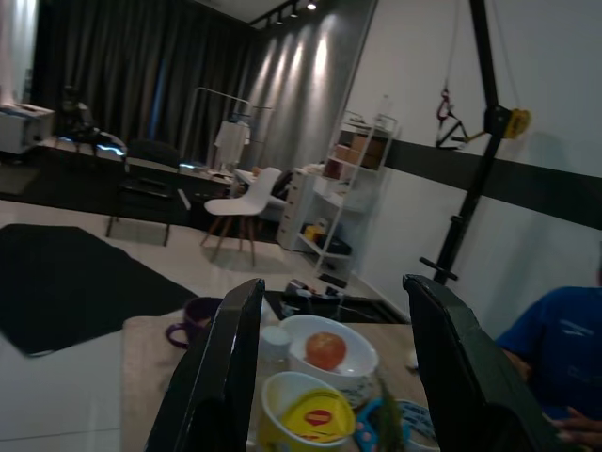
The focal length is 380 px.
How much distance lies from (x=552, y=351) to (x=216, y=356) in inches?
38.00

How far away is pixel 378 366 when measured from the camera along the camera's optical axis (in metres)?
0.630

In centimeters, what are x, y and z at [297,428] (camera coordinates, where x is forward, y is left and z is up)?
(35.4, 0.8, -19.4)

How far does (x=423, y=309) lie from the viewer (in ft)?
0.304

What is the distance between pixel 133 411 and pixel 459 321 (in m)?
0.433

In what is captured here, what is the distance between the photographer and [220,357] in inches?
2.87

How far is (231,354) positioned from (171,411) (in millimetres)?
15

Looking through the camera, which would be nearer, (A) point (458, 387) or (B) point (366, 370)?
(A) point (458, 387)

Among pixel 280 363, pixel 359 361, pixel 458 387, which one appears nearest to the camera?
pixel 458 387

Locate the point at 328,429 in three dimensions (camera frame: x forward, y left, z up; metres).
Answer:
(0.345, -0.021, -0.190)

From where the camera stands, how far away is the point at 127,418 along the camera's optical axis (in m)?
0.394

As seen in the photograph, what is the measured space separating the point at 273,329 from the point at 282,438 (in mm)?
124

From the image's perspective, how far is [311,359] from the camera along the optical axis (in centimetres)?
54.7

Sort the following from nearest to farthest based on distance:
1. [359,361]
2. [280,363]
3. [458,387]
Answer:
[458,387] < [280,363] < [359,361]

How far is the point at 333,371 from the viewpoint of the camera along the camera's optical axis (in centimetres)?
55.4

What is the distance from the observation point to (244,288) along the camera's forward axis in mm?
100

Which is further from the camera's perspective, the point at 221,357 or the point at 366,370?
the point at 366,370

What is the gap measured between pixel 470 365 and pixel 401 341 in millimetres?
731

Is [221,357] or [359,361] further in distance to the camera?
[359,361]

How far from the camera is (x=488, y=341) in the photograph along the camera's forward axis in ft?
0.253

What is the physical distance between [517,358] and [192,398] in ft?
3.211

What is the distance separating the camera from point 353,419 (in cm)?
34.8

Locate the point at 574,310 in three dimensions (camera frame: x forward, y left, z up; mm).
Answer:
(820, -587, -189)
